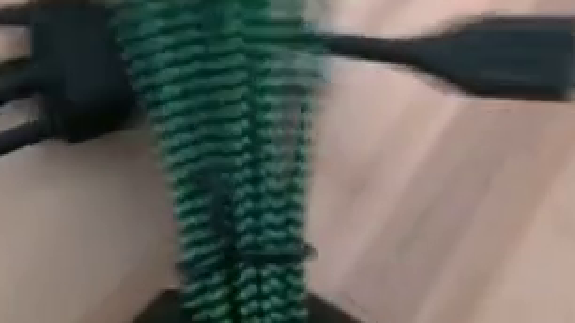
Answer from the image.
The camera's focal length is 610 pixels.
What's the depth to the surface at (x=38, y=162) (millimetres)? Relative to the camera, the surface at (x=38, y=162) sits at a depth of 99 millimetres.
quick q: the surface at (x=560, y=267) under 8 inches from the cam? yes
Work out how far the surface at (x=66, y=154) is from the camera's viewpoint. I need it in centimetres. The camera is separated from the surface at (x=66, y=154) by 10.1 centimetres.
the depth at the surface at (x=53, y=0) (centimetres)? The surface at (x=53, y=0) sits 9.3 centimetres from the camera.
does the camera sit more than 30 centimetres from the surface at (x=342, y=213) no
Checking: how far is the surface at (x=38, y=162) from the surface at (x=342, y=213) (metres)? Going straight from the surface at (x=38, y=162) to the surface at (x=342, y=213) covers 0.055 metres.
